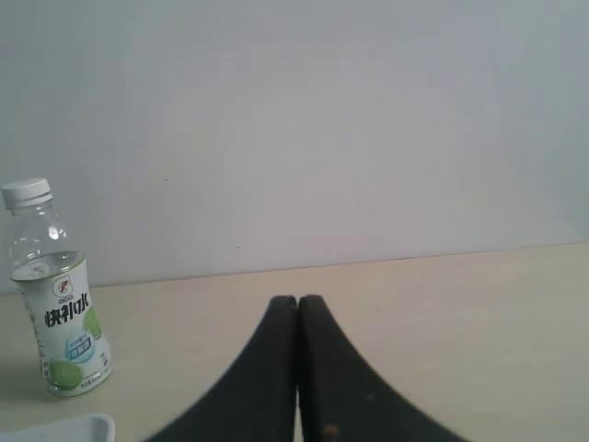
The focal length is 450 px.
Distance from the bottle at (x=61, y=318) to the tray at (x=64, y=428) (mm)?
about 101 mm
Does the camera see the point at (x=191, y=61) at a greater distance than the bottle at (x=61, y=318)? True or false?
true
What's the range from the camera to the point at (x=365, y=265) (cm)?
about 70.1 cm
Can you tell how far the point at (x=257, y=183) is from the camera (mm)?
about 677 mm
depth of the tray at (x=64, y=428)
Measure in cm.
about 42.4 cm
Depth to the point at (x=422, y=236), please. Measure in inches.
about 27.6 in
